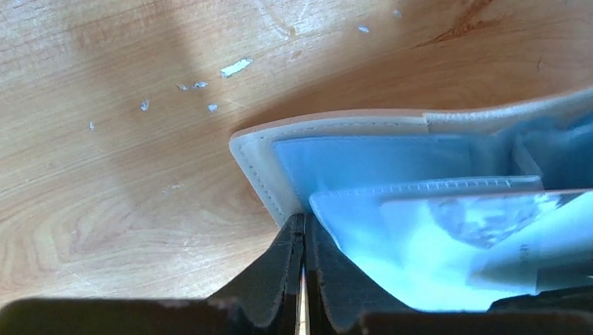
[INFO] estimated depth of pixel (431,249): 11.0 centimetres
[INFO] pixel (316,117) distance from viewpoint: 12.7 centimetres
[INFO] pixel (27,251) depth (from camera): 12.7 centimetres
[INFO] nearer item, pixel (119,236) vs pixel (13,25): pixel (13,25)
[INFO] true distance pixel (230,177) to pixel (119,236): 4.0 centimetres
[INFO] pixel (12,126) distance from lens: 10.7 centimetres
